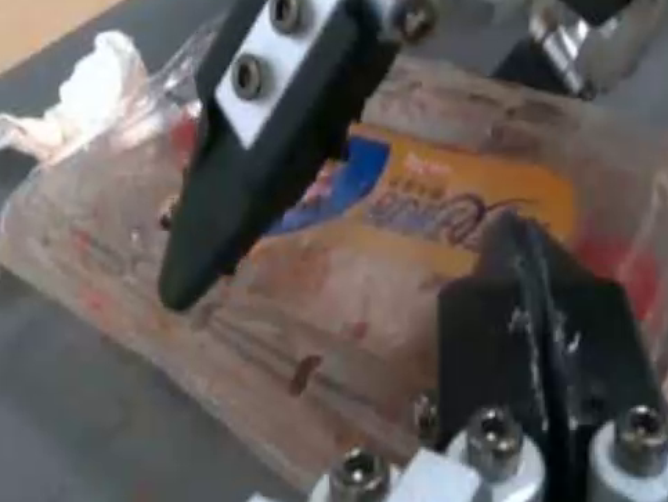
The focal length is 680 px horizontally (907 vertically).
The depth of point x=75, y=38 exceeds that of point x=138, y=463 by 9.4 inches.
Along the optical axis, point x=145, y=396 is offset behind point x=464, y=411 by 4.4 inches.
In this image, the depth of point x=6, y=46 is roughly 17.7 inches.
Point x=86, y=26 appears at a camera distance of 17.4 inches.
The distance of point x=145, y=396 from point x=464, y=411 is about 5.3 inches.
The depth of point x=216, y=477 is 7.3 inches.
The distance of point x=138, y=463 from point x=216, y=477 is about 1.0 inches.
